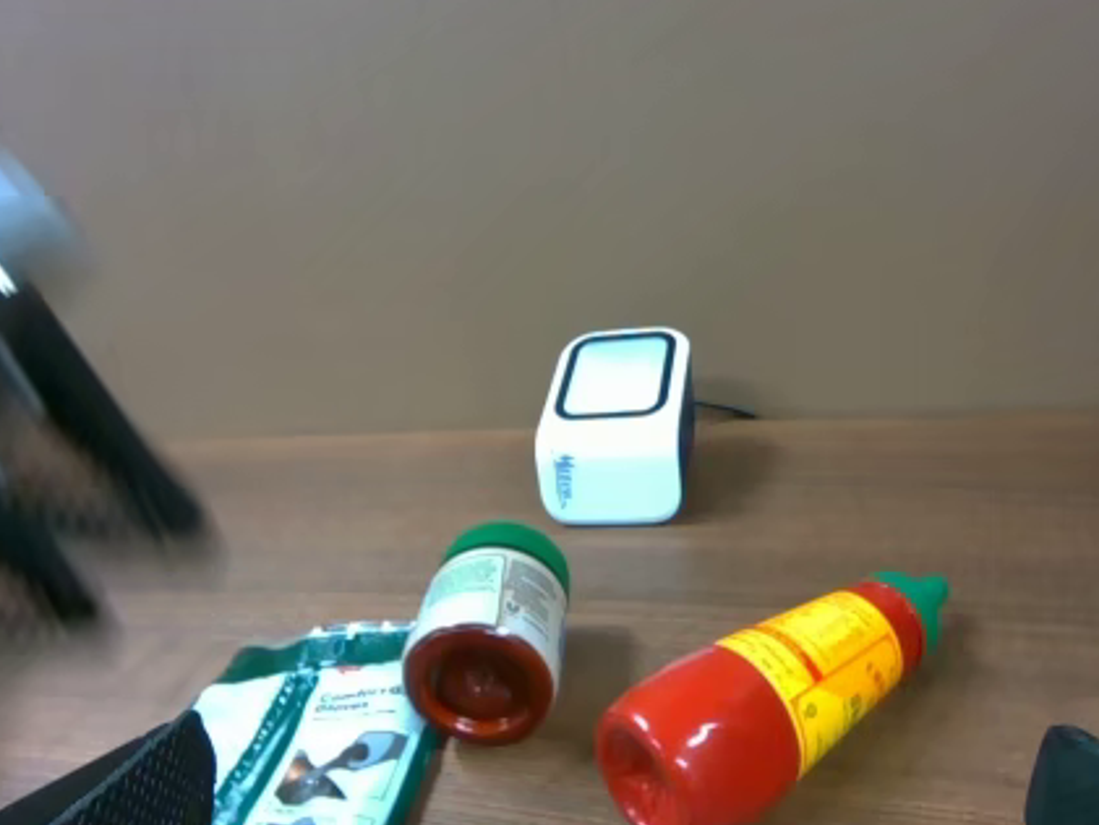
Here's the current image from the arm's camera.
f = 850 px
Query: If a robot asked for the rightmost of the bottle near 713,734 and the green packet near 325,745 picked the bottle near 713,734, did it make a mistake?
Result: no
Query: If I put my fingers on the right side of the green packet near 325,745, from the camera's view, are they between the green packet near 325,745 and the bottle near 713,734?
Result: yes
